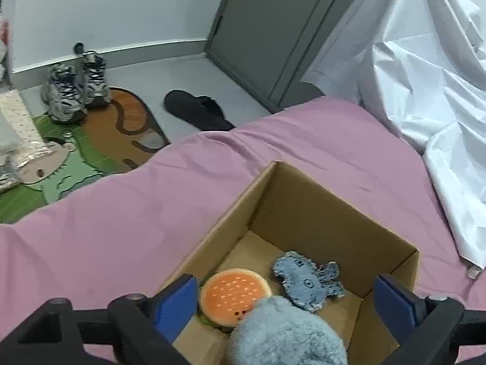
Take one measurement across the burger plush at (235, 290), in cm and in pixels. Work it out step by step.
True size ≈ 5.5 cm
Edges: (204, 318), (256, 272)
Size in the image = √((256 - 204)² + (318 - 272)²) = 69 px
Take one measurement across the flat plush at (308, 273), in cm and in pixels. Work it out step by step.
True size ≈ 5.5 cm
Edges: (295, 251), (325, 300)
Size in the image = √((325 - 295)² + (300 - 251)²) = 57 px
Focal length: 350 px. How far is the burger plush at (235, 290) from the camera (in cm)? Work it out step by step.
Depth = focal length · true size / size in the image = 350 · 5.5 / 69 = 27.9 cm
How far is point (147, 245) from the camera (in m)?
0.287
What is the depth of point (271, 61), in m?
1.317
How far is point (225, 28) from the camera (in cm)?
140.4
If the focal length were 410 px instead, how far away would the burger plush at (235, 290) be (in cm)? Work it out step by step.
Depth = focal length · true size / size in the image = 410 · 5.5 / 69 = 32.7 cm
